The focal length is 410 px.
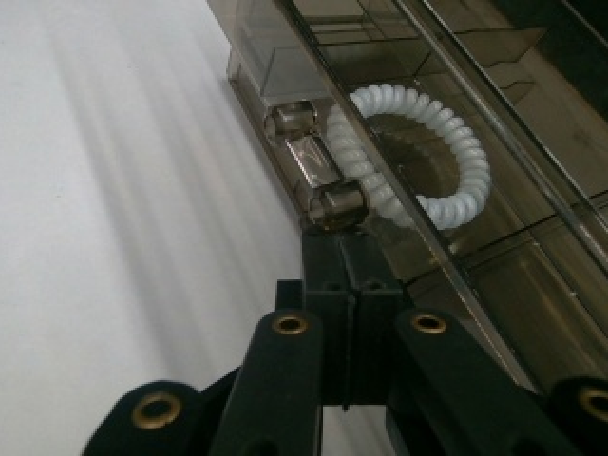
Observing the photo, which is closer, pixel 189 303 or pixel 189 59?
pixel 189 303

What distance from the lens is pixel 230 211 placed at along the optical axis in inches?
7.40

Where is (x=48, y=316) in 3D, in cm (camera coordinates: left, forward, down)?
(9.1, 14.5, 3.1)

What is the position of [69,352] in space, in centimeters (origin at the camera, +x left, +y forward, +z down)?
(8.1, 14.1, 4.3)

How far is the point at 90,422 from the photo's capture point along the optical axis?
0.13 m

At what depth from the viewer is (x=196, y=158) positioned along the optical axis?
19.6cm

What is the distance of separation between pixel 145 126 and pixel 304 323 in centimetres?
16.0

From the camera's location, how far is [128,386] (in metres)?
0.14

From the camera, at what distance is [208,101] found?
0.21m

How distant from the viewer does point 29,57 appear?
0.19 meters

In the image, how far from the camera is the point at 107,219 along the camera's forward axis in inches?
6.62

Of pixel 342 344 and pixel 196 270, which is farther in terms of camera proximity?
pixel 196 270

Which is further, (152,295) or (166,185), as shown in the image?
(166,185)

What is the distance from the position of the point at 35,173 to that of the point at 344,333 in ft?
0.51

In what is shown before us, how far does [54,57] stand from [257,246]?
13.7 cm

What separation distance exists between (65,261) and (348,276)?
0.12 m

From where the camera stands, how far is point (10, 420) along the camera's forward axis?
127 millimetres

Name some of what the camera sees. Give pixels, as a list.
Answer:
- clear latch (316, 171)
- ring (456, 156)
